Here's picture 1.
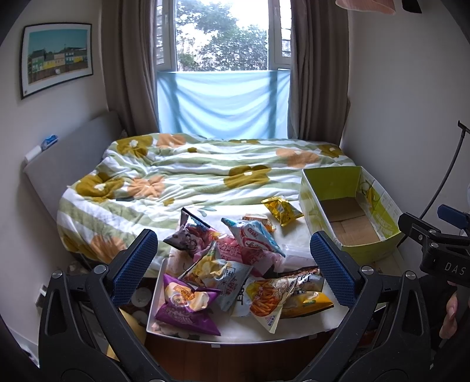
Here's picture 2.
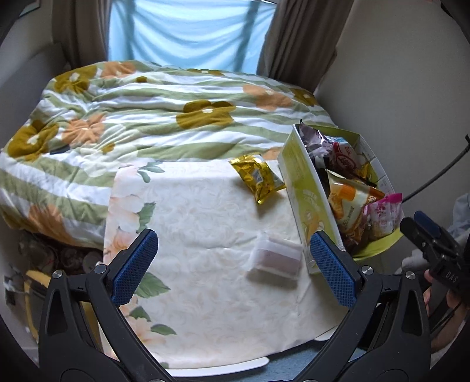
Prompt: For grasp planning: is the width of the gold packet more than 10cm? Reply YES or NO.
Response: NO

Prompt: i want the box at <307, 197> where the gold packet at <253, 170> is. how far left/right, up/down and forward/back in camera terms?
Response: 10.3cm to the left; 5.5cm up; 6.0cm forward

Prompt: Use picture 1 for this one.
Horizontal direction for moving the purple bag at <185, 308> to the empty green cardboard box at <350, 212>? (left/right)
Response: right

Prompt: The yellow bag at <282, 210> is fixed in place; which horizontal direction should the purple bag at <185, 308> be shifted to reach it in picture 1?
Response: right

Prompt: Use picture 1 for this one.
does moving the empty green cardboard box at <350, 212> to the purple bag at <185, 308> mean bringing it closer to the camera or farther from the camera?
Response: closer

